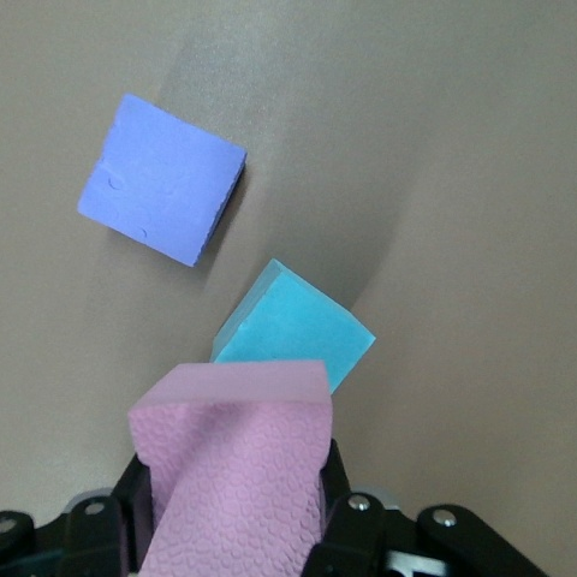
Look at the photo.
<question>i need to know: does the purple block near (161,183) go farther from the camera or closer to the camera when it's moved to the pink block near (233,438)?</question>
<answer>Closer</answer>
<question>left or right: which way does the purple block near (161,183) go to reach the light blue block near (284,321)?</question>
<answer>Right</answer>
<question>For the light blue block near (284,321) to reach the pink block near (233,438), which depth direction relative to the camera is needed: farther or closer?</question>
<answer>Closer</answer>
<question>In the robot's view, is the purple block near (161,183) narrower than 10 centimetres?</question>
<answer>Yes</answer>
